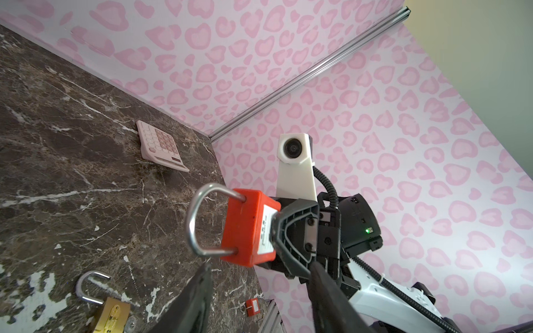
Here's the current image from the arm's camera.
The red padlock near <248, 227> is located 0.9 inches from the end effector's fingertips.
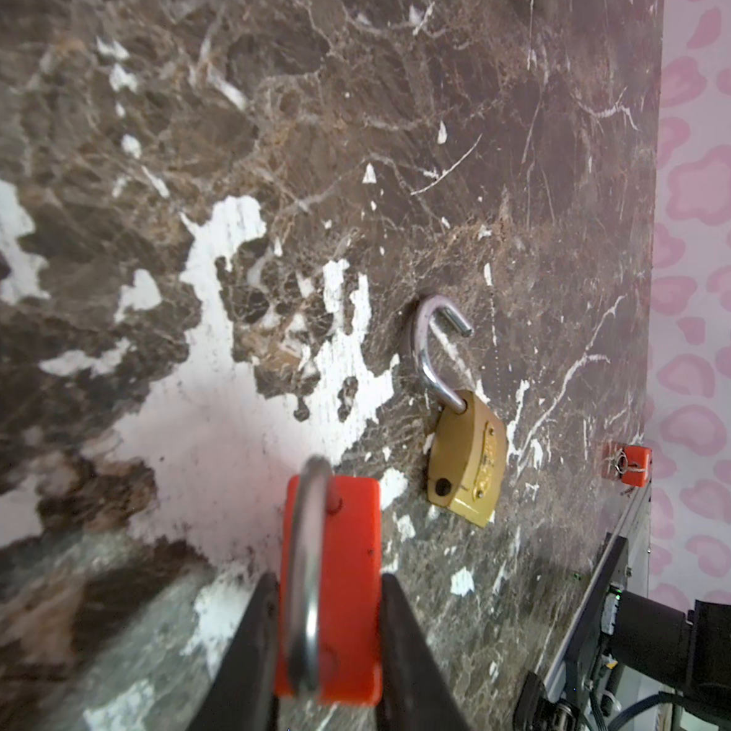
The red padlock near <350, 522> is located 0.8 inches from the end effector's fingertips.
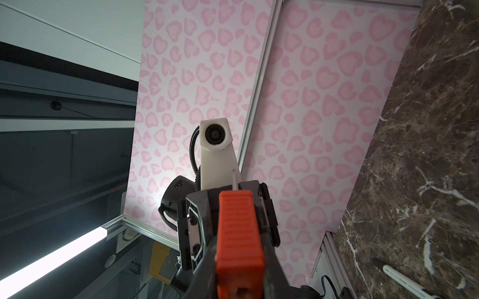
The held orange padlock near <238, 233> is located 0.8 inches from the end effector's fingertips.
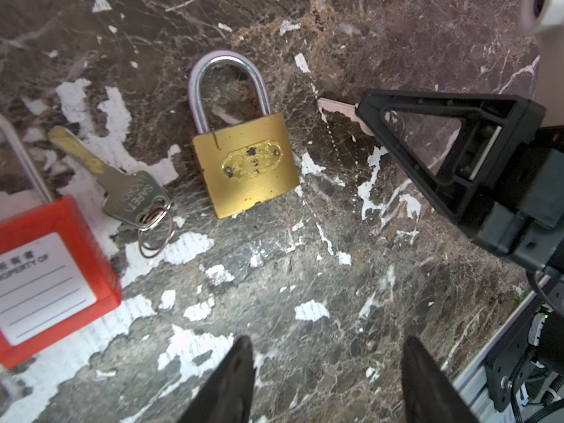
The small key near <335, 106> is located 5.5 inches from the end effector's fingertips.
